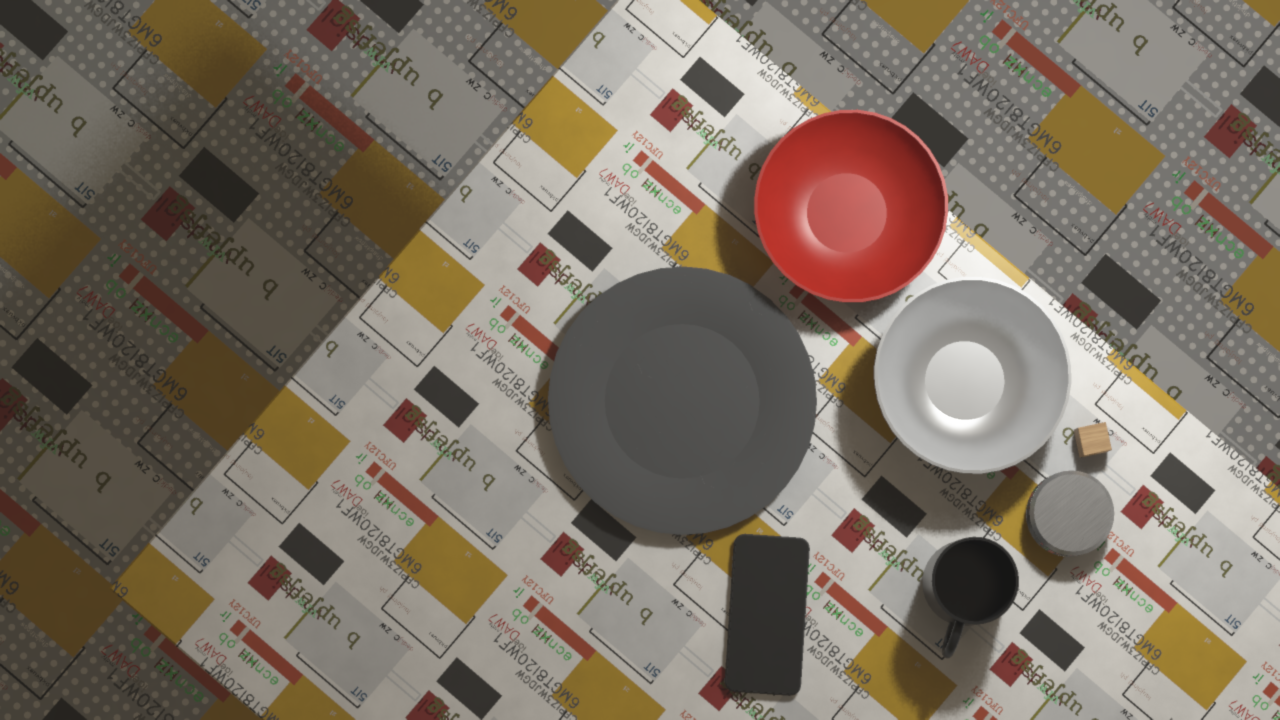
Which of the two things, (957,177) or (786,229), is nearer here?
(786,229)

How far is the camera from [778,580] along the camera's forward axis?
352.8cm

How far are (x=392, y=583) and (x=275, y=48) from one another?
98.7cm

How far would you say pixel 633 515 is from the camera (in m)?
3.522

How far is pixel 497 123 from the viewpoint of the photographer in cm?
428.2

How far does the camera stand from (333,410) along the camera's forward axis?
3.539 m

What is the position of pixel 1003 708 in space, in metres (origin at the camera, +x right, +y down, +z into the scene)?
(0.364, 0.349, 3.531)

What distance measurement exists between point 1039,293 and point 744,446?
33.8 centimetres

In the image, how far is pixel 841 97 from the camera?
4.297 m

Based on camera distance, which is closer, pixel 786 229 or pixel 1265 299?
pixel 786 229

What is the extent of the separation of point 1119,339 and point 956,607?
836mm

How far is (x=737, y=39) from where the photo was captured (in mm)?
3586

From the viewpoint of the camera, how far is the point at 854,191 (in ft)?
11.715

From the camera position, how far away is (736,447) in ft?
11.625

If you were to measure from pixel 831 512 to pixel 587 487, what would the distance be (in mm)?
247

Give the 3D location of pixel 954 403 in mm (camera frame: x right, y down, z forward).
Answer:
(317, 44, 3554)
